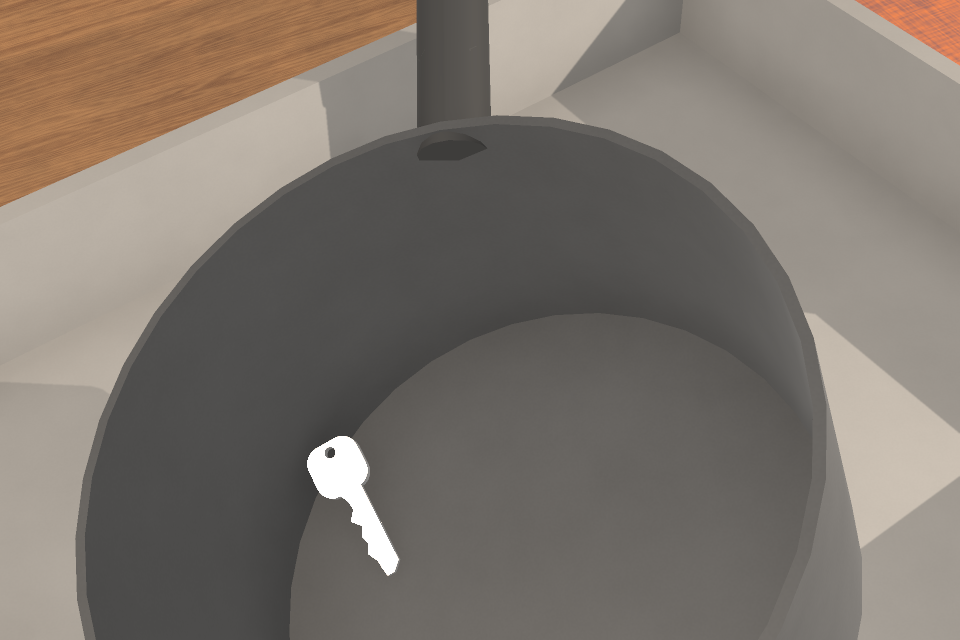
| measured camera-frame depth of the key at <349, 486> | 43.1 centimeters. |
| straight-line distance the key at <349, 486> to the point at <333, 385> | 3.5 centimeters. |
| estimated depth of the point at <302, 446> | 43.5 centimeters. |
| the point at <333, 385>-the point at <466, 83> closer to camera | The point at <466, 83>. |
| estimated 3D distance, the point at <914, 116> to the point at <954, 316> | 9.5 centimeters. |
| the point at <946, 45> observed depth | 68.1 centimeters. |
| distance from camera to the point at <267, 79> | 175.9 centimeters. |
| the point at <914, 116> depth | 57.4 centimeters. |
